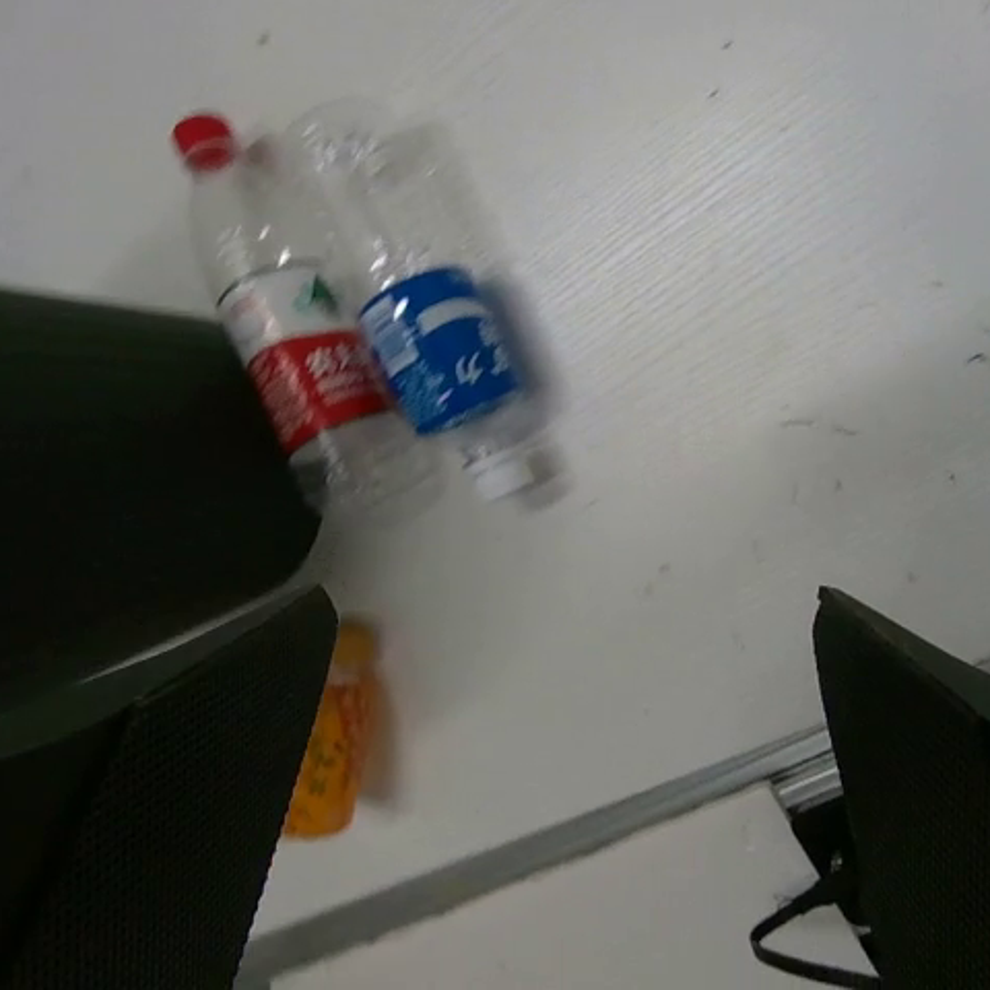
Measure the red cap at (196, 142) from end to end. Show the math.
True size ≈ 3.1 cm
Opposite edges: (174, 142), (234, 142)
Size in the image = 234 - 174 = 60 px
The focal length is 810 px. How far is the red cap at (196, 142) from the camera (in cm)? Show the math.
Depth = focal length * true size / size in the image = 810 * 3.1 / 60 = 41.9 cm
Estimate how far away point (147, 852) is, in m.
0.090
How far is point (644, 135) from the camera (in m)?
0.396
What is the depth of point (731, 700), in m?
0.431
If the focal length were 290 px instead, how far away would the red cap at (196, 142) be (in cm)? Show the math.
Depth = focal length * true size / size in the image = 290 * 3.1 / 60 = 15.0 cm
